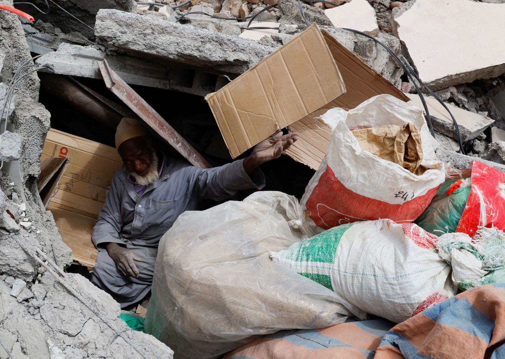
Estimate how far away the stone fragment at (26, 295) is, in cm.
166.7
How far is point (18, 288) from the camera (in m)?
1.66
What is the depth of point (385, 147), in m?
1.78
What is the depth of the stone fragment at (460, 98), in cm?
346.3
